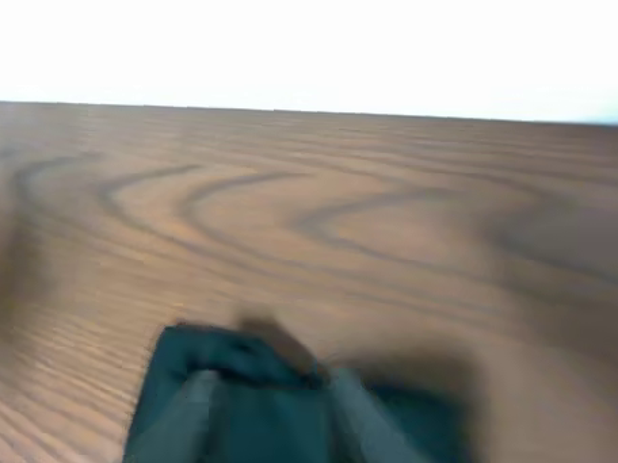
To point right at the dark fabric at pixel [275, 446], the image-frame shift for the gripper is down.
The image puts the dark fabric at pixel [275, 446] at a depth of 0.27 m.
